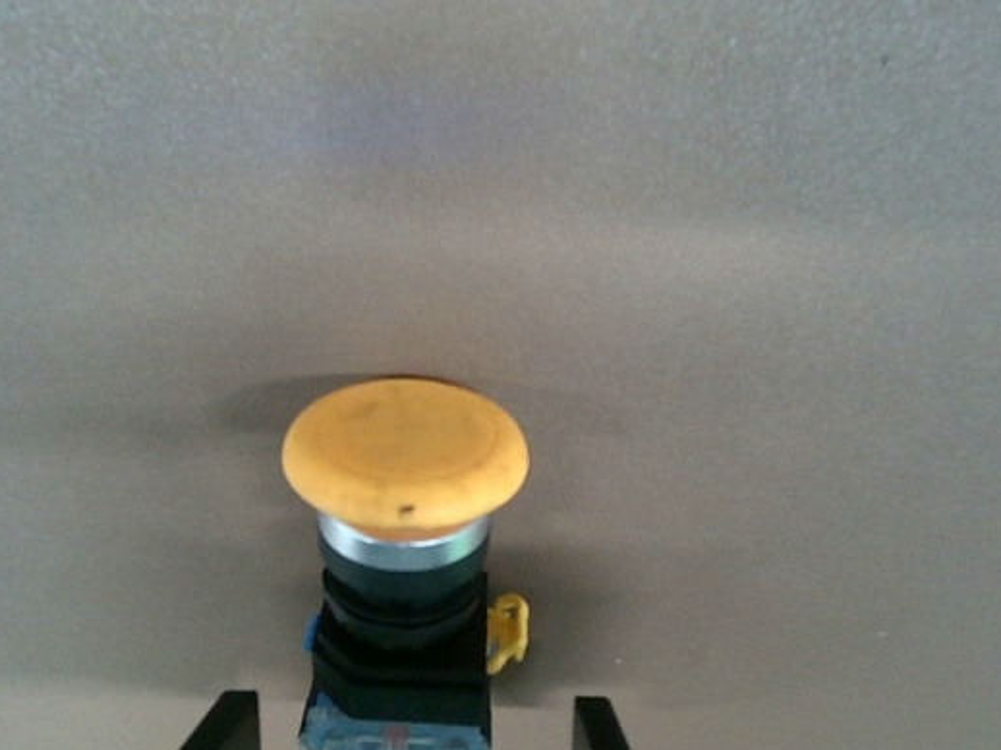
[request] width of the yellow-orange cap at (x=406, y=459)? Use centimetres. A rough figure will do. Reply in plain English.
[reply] The yellow-orange cap at (x=406, y=459) is roughly 4 cm across.
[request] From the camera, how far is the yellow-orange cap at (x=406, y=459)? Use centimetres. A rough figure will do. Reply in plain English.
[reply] Along the camera's viewing axis, the yellow-orange cap at (x=406, y=459) is 11 cm out.
